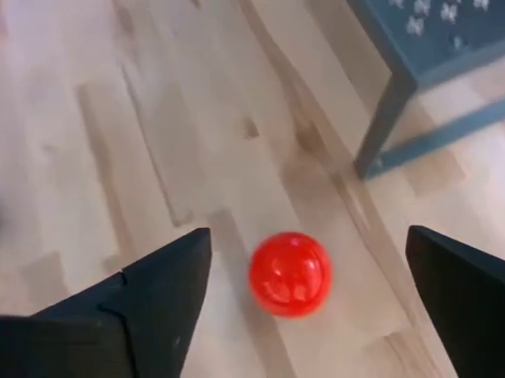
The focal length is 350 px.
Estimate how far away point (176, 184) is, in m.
0.268
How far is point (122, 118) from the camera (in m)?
0.286
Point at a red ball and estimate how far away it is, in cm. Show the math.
Location: (290, 269)
Edges: (289, 232), (289, 316)
Size in the image = 316 - 232 = 84 px
Actual size ≈ 5.1 cm
Depth = focal length × actual size / size in the image = 350 × 5.1 / 84 = 21.2 cm
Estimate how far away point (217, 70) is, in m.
0.296
